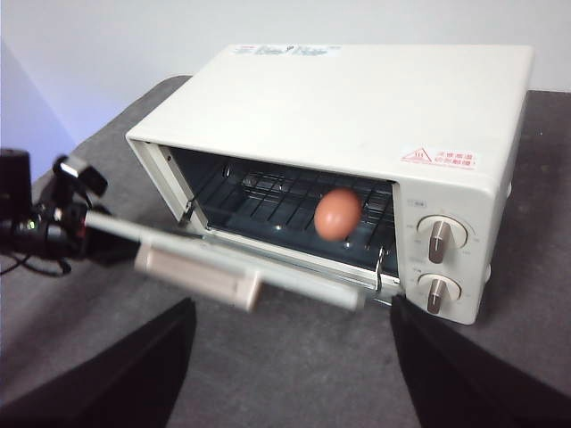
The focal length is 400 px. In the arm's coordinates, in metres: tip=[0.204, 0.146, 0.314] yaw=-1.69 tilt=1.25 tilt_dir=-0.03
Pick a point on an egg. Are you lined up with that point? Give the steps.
Egg: pixel (338, 213)
Going straight down, the gripper lands: below the picture
Gap right in the picture ≈ 0.004 m
Gap up in the picture ≈ 0.222 m
Picture right, in the arm's axes = (cos(yaw), sin(yaw)) = (cos(-1.69), sin(-1.69)) = (-0.119, -0.993)
Picture up, in the arm's axes = (-sin(yaw), cos(yaw)) = (0.993, -0.119)
Move = gap right * picture right + gap up * picture up = 0.004 * (-0.119, -0.993) + 0.222 * (0.993, -0.119) = (0.220, -0.030) m
Goal = tip + move = (0.204, 0.146) + (0.220, -0.030) = (0.424, 0.116) m
Length of the move = sqrt(0.220^2 + (-0.030)^2) = 0.222 m
Lined up (within 0.02 m)? 0.222 >= 0.02, so no
